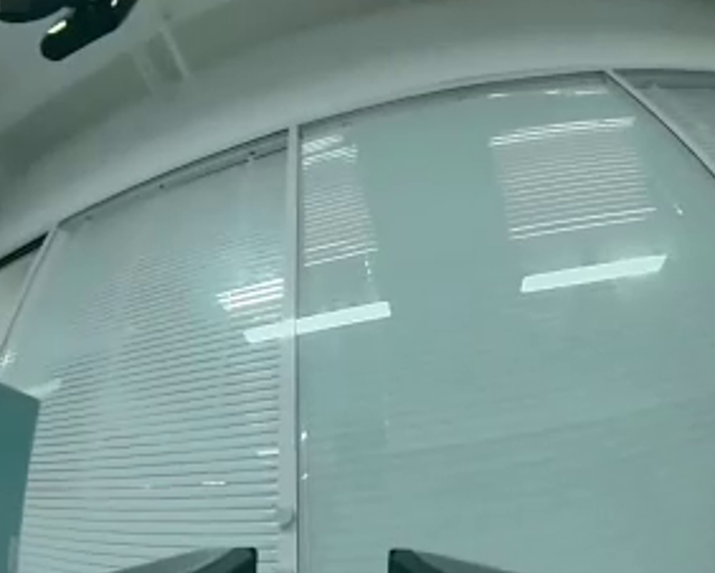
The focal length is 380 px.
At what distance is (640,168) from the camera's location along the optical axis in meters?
0.843

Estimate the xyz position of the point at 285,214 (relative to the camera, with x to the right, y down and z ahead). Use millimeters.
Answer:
(-183, -190, 987)

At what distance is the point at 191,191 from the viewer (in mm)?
1209

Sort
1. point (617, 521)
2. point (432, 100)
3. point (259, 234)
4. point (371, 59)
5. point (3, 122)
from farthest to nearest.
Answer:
point (3, 122)
point (371, 59)
point (432, 100)
point (259, 234)
point (617, 521)

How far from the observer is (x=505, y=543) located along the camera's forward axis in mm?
443

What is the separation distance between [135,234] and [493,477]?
1.210 metres

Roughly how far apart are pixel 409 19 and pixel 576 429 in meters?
1.869

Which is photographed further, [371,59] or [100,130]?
[100,130]

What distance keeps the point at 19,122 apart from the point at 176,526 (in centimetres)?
258.6

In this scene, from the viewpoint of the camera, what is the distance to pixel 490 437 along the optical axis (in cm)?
54.3

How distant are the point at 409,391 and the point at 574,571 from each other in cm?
36.8

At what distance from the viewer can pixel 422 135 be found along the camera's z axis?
1.071m

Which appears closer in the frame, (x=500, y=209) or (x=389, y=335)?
(x=389, y=335)

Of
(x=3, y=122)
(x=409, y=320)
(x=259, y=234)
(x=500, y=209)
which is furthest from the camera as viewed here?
(x=3, y=122)

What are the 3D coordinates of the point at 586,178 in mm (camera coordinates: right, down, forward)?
(533, -264, 847)

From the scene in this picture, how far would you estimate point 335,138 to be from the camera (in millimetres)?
1162

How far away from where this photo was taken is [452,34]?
1.482m

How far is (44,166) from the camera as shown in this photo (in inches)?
73.81

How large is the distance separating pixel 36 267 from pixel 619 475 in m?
1.807

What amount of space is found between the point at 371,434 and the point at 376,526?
0.144 meters

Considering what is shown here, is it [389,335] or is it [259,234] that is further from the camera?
[259,234]

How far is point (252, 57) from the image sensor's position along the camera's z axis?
5.990 feet

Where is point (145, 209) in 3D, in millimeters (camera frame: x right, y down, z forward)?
(-724, -291, 1228)
